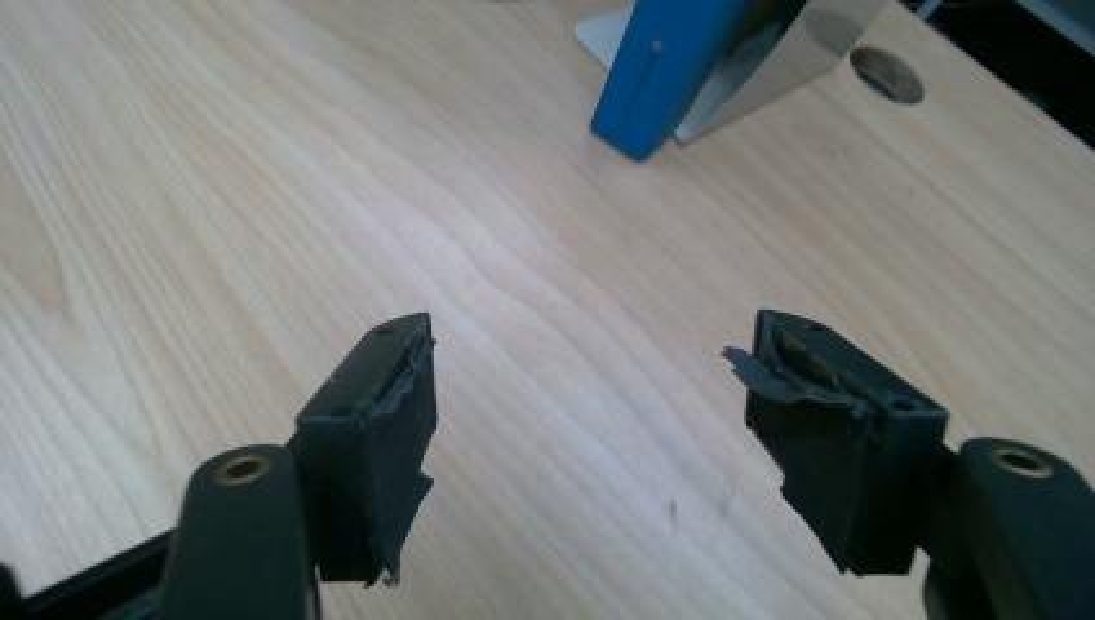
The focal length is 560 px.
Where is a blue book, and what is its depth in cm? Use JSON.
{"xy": [677, 32], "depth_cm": 19.2}
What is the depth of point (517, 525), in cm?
16.0
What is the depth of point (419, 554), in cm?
15.0
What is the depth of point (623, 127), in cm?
23.0
